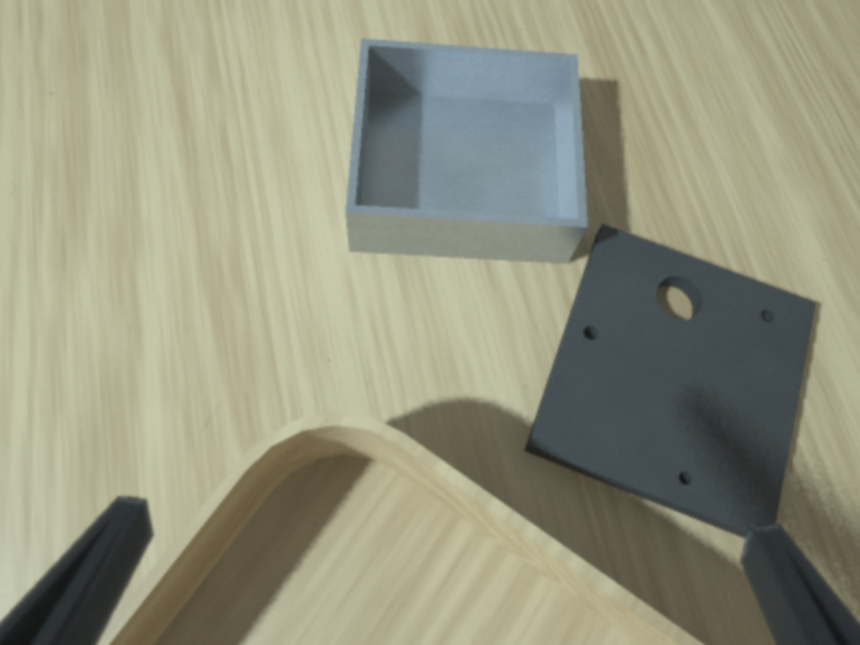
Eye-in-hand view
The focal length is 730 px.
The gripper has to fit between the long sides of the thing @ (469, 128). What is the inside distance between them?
73 millimeters
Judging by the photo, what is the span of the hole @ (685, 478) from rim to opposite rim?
5 millimeters
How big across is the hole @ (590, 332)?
6 millimeters
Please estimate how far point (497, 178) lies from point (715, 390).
120 millimeters
